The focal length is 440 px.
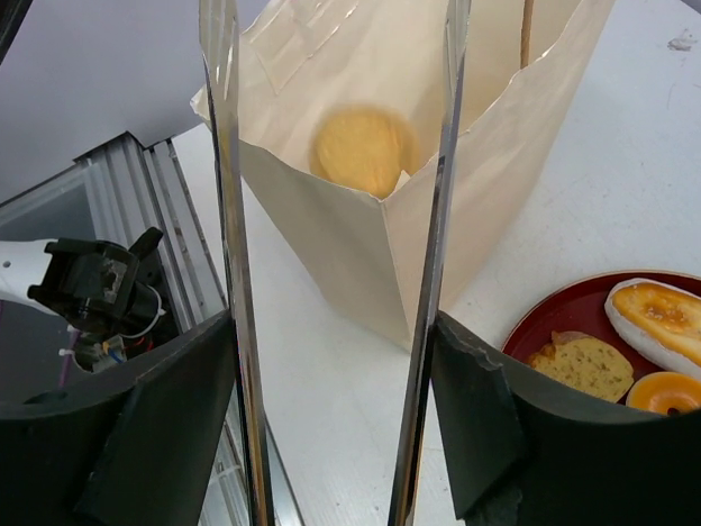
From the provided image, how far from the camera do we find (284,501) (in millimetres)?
426

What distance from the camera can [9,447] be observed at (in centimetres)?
5.0

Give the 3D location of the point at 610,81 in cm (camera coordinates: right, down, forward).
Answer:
(32.5, -22.7, 54.6)

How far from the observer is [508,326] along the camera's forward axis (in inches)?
17.69

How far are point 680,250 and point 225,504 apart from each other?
1.738 ft

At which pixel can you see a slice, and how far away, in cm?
(585, 366), 39.3 cm

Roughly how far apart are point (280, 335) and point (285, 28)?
0.327m

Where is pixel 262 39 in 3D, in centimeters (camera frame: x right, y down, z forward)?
(-5.0, -12.7, 25.2)

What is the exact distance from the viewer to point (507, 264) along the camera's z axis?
1.564 feet

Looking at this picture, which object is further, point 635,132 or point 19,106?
point 19,106

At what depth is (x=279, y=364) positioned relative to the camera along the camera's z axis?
484 millimetres

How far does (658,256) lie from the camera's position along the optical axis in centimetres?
44.6

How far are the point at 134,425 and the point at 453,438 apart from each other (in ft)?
0.249

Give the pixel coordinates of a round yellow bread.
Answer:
(360, 150)

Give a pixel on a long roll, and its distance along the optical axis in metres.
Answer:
(666, 320), 0.381 metres

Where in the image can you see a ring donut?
(666,393)

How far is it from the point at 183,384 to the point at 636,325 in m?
0.415

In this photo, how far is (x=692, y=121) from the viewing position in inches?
19.69

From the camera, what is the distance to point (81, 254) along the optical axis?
1.381ft

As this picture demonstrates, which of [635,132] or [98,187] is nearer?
[635,132]

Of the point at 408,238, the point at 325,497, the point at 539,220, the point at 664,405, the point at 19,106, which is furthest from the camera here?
the point at 19,106
